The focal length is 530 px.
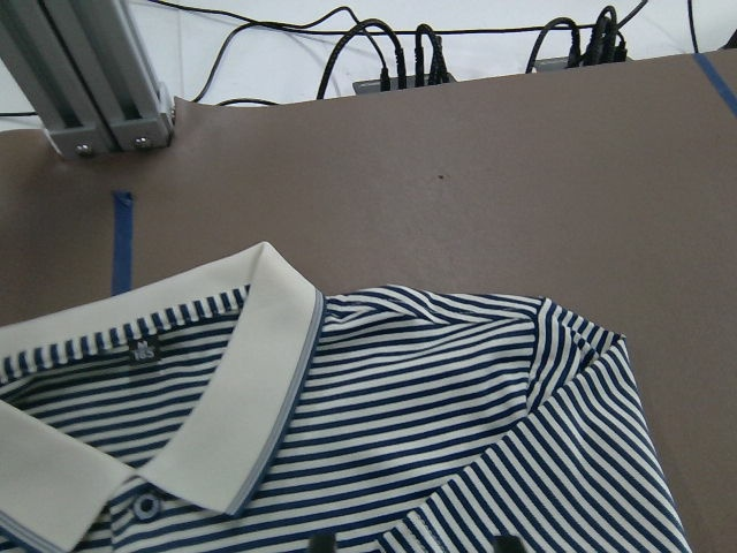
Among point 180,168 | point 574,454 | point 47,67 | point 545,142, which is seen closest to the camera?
point 574,454

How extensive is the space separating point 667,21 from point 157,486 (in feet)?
2.154

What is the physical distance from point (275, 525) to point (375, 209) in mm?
174

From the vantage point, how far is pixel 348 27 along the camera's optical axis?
21.98 inches

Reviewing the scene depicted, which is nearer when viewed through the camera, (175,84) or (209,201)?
(209,201)

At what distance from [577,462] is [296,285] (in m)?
0.156

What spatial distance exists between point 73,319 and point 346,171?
0.169 meters

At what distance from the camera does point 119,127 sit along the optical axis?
0.301m

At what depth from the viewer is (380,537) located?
0.224m

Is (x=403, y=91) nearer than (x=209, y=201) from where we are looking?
No

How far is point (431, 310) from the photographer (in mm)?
278

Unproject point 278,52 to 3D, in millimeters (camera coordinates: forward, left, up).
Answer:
(537, 93, 224)

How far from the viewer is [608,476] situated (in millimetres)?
234

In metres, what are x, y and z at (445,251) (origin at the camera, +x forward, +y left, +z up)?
(0.299, -0.042, 0.013)

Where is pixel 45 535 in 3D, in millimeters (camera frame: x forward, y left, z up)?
(214, 131, -105)

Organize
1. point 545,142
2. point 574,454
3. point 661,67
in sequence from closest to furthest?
point 574,454
point 545,142
point 661,67

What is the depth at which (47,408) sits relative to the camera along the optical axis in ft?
0.798

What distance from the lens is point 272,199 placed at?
313 mm

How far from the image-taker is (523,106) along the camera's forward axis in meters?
0.357

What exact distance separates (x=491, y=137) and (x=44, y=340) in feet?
0.908

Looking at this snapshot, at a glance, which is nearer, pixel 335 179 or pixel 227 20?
pixel 335 179

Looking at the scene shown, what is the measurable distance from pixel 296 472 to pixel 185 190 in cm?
17.5

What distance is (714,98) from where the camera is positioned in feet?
1.202
